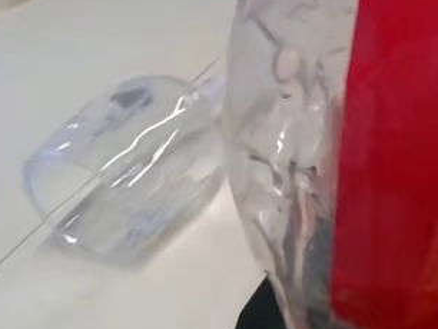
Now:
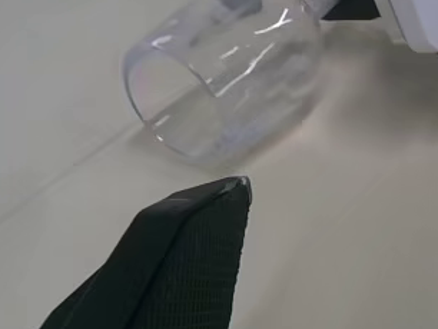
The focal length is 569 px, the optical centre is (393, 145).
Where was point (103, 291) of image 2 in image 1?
on the gripper
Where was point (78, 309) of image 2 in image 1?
on the gripper
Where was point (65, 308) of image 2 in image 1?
on the gripper
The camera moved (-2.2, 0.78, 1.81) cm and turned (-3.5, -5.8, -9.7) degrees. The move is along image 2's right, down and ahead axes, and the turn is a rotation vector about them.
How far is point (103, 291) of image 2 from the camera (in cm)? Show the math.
Same point in image 1: it moves with the camera, so can't triangulate
Estimated depth ~ 6.3 cm
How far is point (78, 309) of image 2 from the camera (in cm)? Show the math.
Same point in image 1: it moves with the camera, so can't triangulate
Estimated depth ~ 6.1 cm
